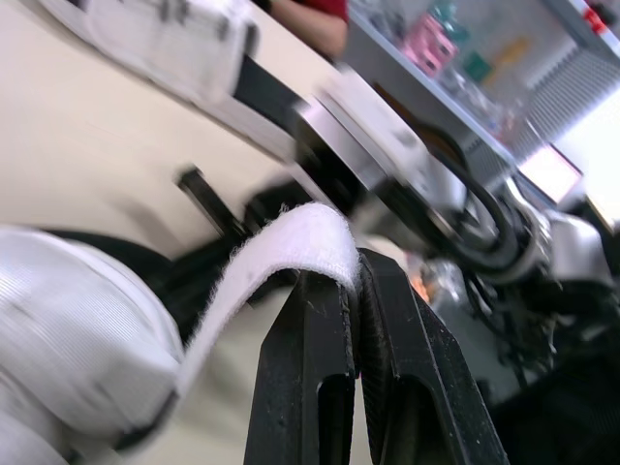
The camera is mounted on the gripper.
Between the surface at (x=201, y=261) and the surface at (x=121, y=192), the one more in the foreground is the surface at (x=201, y=261).
In the depth comparison of the surface at (x=598, y=221) and the surface at (x=182, y=238), the closer one is the surface at (x=182, y=238).
From the lens, the surface at (x=378, y=146) is about 13 cm away.
The real-world distance between the surface at (x=182, y=238) and the surface at (x=378, y=146) is approximately 13 cm.
The distance of the surface at (x=201, y=261) from the surface at (x=116, y=267) is about 4 cm.
